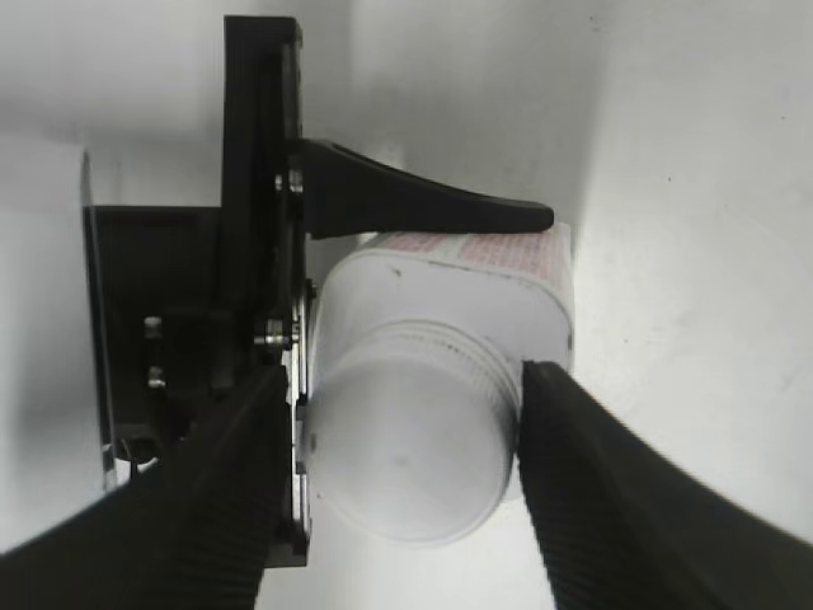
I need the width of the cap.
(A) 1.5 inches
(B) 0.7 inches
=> A
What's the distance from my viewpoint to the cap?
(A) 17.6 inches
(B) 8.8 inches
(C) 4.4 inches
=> C
